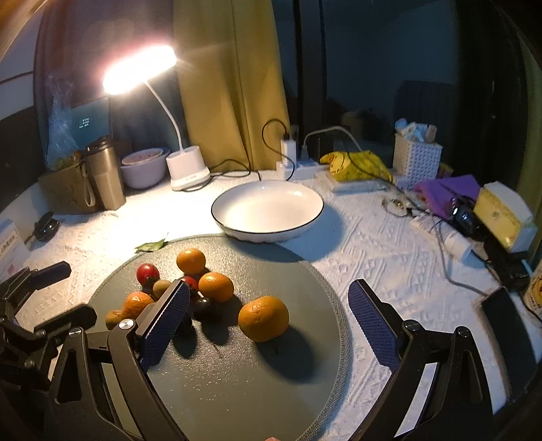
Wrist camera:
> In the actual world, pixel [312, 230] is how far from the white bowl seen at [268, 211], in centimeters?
8.4
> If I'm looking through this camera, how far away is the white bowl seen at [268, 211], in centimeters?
34.6
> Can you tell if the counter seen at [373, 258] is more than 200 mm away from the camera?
Yes.
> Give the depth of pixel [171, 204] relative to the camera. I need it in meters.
0.401
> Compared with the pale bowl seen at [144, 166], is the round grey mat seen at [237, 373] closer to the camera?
Yes.
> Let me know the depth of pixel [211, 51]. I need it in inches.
12.6
